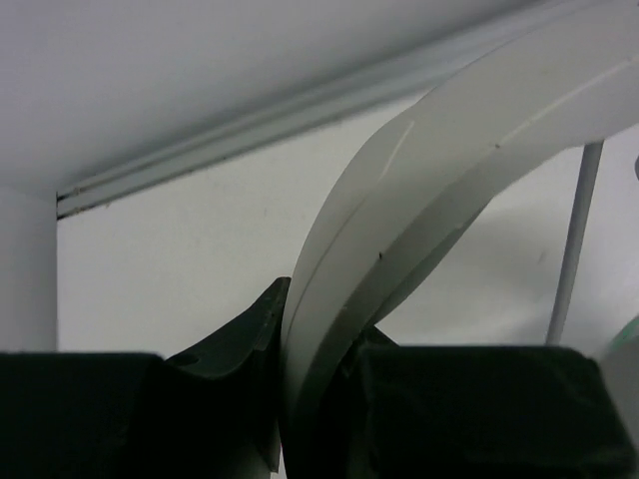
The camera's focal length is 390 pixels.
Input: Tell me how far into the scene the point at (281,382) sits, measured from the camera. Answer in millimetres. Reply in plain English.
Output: The estimated depth of the point at (281,382) from the camera is 89 millimetres.
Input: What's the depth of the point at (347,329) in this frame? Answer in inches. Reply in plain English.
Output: The point at (347,329) appears at a camera distance of 3 inches.
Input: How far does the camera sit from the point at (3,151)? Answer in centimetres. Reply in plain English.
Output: The range from the camera to the point at (3,151) is 49 centimetres.
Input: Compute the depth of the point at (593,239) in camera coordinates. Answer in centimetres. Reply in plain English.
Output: The point at (593,239) has a depth from the camera of 31 centimetres.
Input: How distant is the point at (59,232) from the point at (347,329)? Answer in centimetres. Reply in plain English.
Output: The 3D distance between the point at (347,329) and the point at (59,232) comes to 58 centimetres.
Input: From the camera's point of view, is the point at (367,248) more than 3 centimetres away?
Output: yes
